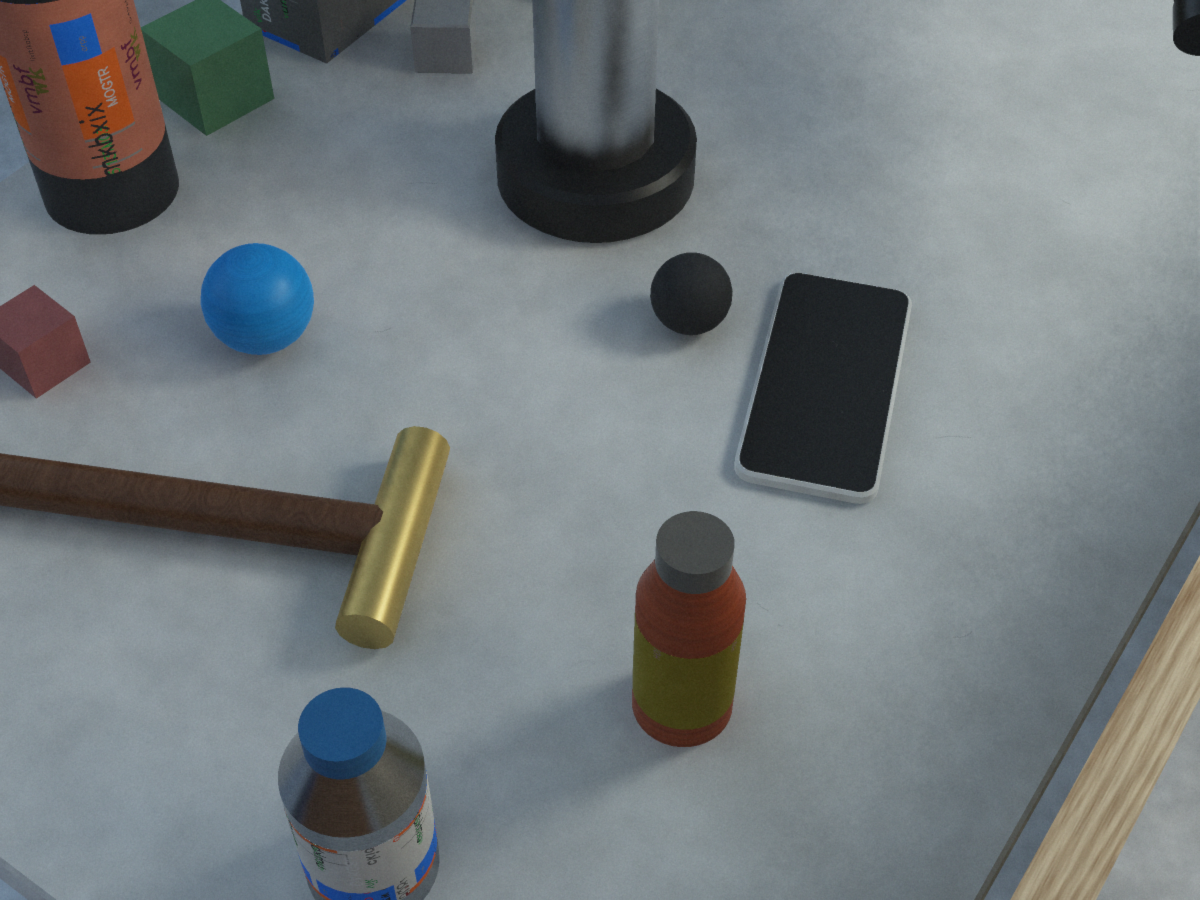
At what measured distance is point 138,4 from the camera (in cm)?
260.1

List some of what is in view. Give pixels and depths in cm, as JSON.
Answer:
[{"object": "bottle", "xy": [359, 801], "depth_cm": 57.6}, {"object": "phone", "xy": [825, 389], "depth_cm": 81.1}]

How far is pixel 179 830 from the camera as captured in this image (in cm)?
66.4

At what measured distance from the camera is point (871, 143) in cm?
94.8

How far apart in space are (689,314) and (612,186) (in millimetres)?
98

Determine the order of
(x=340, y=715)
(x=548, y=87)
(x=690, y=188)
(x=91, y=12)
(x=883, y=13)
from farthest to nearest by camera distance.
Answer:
(x=883, y=13), (x=690, y=188), (x=548, y=87), (x=91, y=12), (x=340, y=715)

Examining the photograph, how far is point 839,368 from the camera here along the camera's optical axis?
821 mm

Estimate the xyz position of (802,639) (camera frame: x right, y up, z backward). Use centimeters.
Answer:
(9.1, -8.5, -72.5)

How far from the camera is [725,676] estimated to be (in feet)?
2.15

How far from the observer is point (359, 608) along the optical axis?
70.3 cm

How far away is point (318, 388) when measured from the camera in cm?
82.2

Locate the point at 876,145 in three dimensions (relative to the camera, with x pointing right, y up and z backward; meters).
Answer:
(0.163, 0.179, -0.947)

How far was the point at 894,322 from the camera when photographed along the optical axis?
33.15 inches

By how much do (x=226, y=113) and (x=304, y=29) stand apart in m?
0.08

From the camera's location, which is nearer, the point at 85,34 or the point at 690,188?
the point at 85,34

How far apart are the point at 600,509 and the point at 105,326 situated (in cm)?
28.8

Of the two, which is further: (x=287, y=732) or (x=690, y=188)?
(x=690, y=188)

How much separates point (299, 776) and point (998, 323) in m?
0.46
